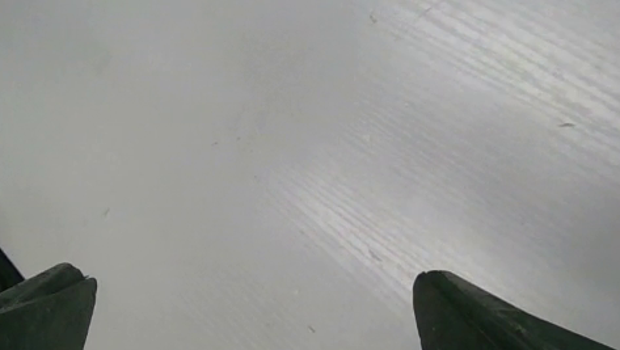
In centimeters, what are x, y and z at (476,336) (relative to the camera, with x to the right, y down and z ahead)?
(3.1, 3.0, 10.8)

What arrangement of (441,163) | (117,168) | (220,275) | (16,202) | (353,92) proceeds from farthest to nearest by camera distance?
(16,202) > (117,168) > (220,275) > (353,92) > (441,163)

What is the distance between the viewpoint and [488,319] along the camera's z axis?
10.5cm

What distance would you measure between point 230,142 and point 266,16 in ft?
0.25

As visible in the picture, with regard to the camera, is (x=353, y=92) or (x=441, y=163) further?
(x=353, y=92)

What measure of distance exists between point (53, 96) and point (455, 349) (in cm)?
39.4

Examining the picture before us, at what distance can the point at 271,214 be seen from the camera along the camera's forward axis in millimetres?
328

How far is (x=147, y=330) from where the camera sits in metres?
0.37

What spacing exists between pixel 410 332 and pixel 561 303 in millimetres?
71

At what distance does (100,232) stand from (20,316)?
314mm

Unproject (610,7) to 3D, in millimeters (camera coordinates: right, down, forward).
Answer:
(124, -70, 250)

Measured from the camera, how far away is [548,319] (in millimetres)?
258

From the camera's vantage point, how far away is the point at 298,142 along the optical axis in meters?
0.32

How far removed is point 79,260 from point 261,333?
167 mm

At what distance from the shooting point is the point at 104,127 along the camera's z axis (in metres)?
0.40

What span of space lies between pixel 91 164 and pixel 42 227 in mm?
76

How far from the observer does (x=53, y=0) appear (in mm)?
426

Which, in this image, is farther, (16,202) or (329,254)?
(16,202)

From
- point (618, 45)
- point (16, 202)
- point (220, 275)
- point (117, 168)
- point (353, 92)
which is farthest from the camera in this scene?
point (16, 202)

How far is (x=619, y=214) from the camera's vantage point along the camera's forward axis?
24.6 cm

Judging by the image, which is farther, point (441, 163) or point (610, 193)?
point (441, 163)

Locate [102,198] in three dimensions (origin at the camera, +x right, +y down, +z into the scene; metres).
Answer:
(-0.150, 0.017, 0.396)

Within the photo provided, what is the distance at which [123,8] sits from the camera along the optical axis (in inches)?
15.26
